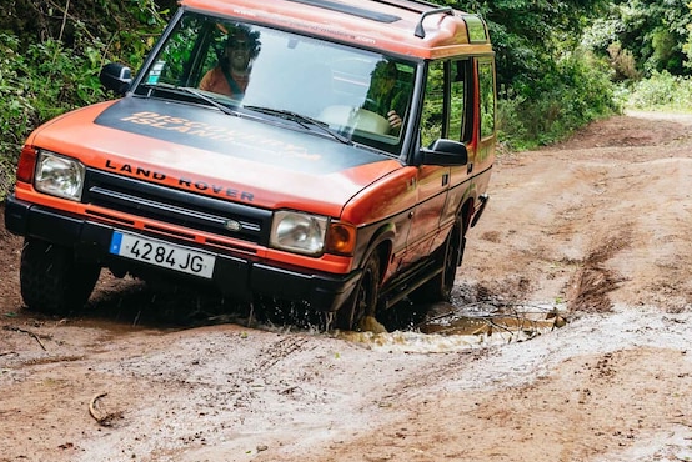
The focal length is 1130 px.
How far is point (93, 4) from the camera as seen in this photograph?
11777 millimetres

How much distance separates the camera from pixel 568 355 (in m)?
6.35

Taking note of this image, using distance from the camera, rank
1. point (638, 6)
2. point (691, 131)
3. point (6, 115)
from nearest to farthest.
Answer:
1. point (6, 115)
2. point (691, 131)
3. point (638, 6)

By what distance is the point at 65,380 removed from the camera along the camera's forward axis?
5.27 meters

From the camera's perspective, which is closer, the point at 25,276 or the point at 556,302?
the point at 25,276

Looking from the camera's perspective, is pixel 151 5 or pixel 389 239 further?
pixel 151 5

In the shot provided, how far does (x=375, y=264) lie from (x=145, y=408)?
6.92ft

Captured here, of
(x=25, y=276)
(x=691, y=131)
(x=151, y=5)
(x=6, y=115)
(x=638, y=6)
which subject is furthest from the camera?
(x=638, y=6)

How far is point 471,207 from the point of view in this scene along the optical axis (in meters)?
9.44

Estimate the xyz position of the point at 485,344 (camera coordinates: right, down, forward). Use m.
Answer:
(0.90, 0.73, 7.26)

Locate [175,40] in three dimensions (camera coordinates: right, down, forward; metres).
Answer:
(-1.10, -1.23, 7.40)

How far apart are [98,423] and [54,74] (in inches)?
260

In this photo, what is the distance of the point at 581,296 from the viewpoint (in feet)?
30.8

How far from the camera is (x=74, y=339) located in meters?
6.21

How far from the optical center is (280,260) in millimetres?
6014

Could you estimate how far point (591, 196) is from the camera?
16.0 meters

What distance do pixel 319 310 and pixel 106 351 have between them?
113cm

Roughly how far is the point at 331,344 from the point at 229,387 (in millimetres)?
954

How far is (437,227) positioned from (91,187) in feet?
9.30

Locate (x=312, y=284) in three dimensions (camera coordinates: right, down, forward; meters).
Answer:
(-0.18, 0.28, 6.01)

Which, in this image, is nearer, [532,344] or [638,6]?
[532,344]

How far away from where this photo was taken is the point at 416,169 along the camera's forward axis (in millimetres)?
7029

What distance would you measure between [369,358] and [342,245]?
2.09 feet
